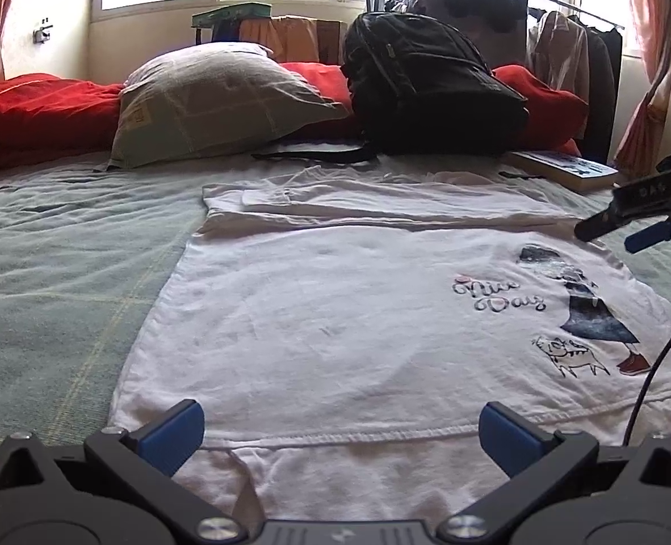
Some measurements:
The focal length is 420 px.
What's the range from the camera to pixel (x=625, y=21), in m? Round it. 1.67 meters
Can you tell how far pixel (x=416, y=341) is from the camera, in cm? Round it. 26 centimeters
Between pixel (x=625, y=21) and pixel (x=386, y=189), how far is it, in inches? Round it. 93 inches
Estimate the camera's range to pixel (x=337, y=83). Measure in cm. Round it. 100 centimeters
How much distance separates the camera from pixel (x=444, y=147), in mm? 785 millimeters
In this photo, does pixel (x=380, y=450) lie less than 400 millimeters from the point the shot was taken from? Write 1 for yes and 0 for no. 1
